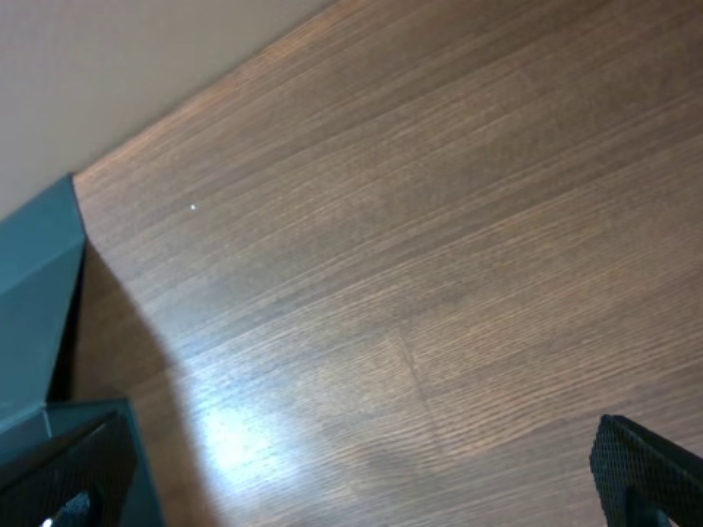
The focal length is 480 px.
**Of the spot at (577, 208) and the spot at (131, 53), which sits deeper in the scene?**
the spot at (131, 53)

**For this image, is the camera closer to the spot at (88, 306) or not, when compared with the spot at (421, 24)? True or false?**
false

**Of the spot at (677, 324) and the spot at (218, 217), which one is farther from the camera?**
the spot at (218, 217)

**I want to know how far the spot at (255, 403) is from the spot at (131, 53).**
30.8 centimeters

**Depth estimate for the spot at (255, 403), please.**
38.3 centimeters

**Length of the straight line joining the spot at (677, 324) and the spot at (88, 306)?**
48.7 centimeters

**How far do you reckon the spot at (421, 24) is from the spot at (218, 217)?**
23.8 centimeters

